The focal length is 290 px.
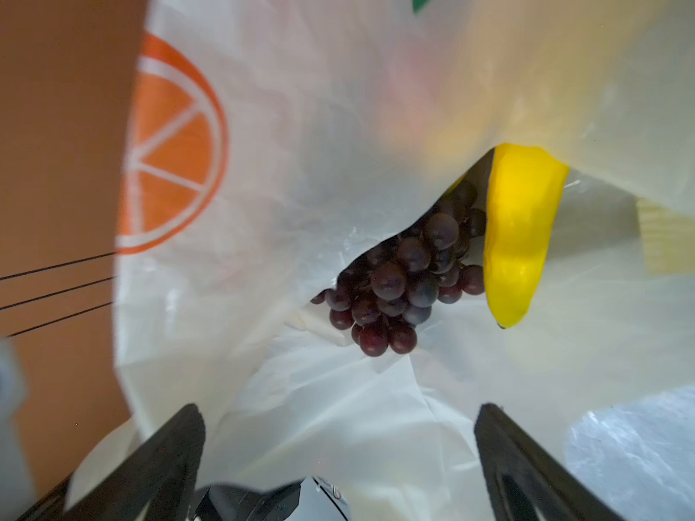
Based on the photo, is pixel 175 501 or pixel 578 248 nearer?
pixel 175 501

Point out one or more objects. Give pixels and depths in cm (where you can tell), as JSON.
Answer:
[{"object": "yellow banana", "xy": [519, 225], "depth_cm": 12.8}, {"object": "bag", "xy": [319, 159]}]

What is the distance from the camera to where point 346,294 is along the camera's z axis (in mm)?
178

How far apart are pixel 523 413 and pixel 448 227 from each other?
0.519ft

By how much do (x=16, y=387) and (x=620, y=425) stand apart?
0.302 m

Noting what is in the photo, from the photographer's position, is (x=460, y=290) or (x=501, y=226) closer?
(x=501, y=226)

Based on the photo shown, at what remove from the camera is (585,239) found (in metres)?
0.167

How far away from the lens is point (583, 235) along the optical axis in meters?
0.166

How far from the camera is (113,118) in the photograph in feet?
1.206

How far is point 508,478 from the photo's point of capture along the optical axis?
82 millimetres

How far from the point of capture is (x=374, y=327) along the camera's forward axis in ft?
0.589

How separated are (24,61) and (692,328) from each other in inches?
22.83

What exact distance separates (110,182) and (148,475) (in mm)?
443

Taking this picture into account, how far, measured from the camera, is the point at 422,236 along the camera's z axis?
154 mm

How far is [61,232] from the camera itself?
36.9 centimetres

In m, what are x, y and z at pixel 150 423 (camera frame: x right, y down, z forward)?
(-0.075, 0.058, 0.111)

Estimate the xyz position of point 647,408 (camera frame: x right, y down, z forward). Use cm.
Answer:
(17.1, 7.9, 17.0)

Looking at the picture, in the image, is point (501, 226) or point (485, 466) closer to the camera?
point (485, 466)
